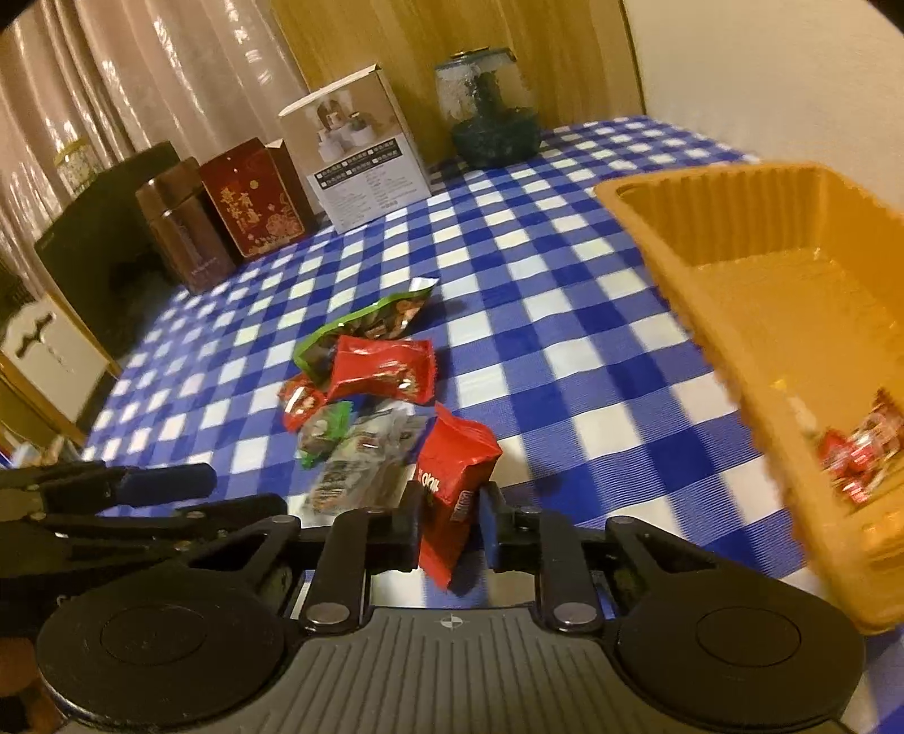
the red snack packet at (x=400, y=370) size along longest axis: 61 millimetres
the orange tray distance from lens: 224 millimetres
